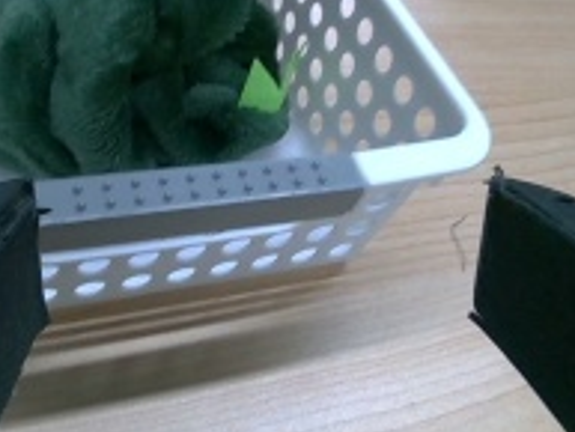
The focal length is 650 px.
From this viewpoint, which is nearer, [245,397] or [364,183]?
[364,183]

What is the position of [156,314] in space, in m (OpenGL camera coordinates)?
(-0.042, -0.031, -0.205)

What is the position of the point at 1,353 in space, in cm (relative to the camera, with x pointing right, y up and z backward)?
(-3.7, -1.8, -8.0)

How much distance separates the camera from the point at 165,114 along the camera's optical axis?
20.0cm

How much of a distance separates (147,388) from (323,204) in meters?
0.08

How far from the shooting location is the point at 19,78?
0.596 ft

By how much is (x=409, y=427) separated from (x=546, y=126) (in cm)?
17.6

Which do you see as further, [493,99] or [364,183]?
[493,99]

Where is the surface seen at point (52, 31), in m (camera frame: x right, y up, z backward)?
(-0.073, 0.057, -0.190)

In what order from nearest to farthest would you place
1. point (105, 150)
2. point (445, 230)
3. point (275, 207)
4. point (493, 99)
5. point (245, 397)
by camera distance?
point (275, 207) → point (105, 150) → point (245, 397) → point (445, 230) → point (493, 99)

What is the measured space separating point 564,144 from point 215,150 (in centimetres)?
18.2

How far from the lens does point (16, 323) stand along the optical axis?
0.09 metres

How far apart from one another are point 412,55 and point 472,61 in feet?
0.49

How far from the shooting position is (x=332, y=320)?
0.736 ft

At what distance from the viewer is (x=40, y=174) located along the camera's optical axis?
191mm

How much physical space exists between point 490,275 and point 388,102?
0.12m

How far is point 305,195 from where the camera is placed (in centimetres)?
15.4

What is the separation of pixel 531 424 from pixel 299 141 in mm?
126

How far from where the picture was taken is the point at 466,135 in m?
0.18

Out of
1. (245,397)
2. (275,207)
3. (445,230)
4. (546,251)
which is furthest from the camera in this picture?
(445,230)

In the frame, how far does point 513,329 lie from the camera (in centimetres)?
9.9

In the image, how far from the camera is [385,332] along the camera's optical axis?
22.8cm

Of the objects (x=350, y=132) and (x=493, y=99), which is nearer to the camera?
(x=350, y=132)
